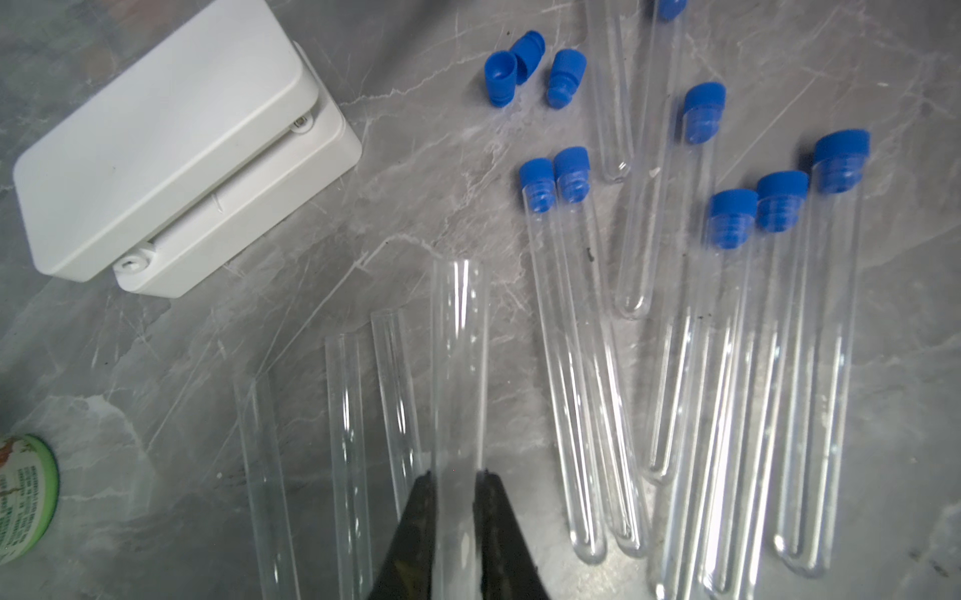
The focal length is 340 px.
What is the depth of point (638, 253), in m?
0.153
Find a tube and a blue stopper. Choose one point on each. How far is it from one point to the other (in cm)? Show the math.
Tube: pixel (842, 151), depth ≈ 13.4 cm
Blue stopper: pixel (568, 67), depth ≈ 16.0 cm
Offset across the image ≈ 11.2 cm
Depth offset = 16.0 − 13.4 = 2.6 cm
Straight-line distance = √(offset across the image² + depth offset²) = √(11.2² + 2.6²) = 11.5 cm
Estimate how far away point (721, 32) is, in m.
0.162
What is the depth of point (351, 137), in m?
0.175
